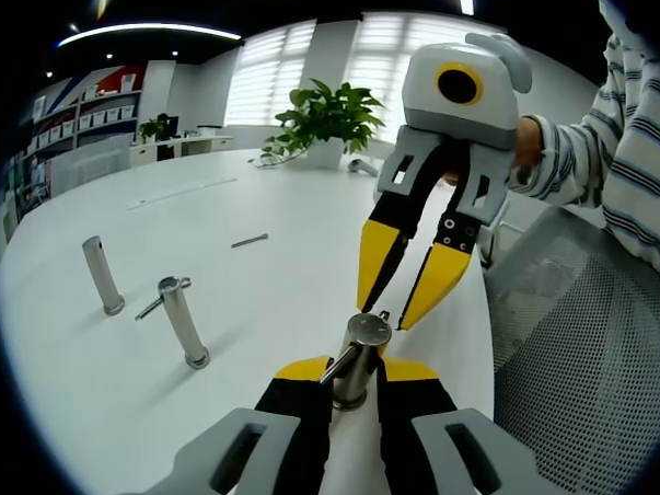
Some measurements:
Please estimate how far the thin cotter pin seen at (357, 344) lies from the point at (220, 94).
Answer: 4.84 metres.
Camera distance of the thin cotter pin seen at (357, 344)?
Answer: 0.09 metres.
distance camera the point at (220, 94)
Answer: 3.32 metres.
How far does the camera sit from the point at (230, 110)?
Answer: 3.34 metres.
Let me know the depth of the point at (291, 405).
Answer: 0.06 metres.
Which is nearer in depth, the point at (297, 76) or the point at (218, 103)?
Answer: The point at (297, 76).
